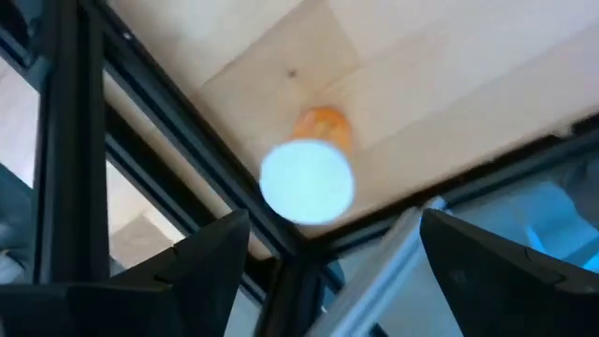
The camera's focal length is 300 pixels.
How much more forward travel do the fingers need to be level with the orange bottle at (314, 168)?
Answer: approximately 3.4 centimeters
